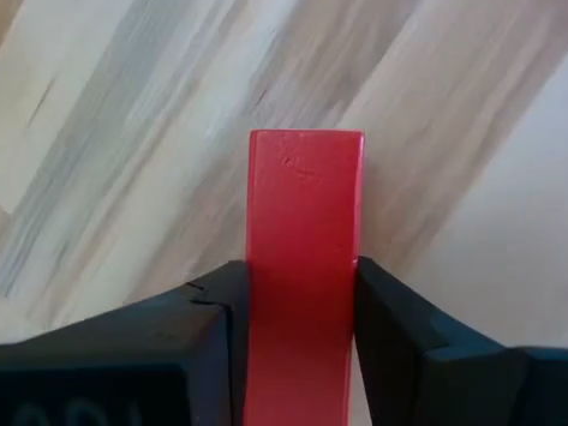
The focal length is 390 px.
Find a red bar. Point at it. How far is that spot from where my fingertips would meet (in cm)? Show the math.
Where the fingertips would meet: pixel (296, 281), depth ≈ 11.0 cm
Red bar: pixel (305, 222), depth ≈ 9.7 cm
Ahead = object depth − fingertip depth = 9.7 − 11.0 = -1.3 cm
Right of the fingertips ≈ 0.1 cm
Down from the fingertips ≈ -1.7 cm
Straight-line distance = √(ahead² + right² + down²) = √((-1.3)² + 0.1² + (-1.7)²) = 2.1 cm
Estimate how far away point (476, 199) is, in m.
0.116
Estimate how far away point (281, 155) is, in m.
0.097
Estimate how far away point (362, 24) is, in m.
0.123
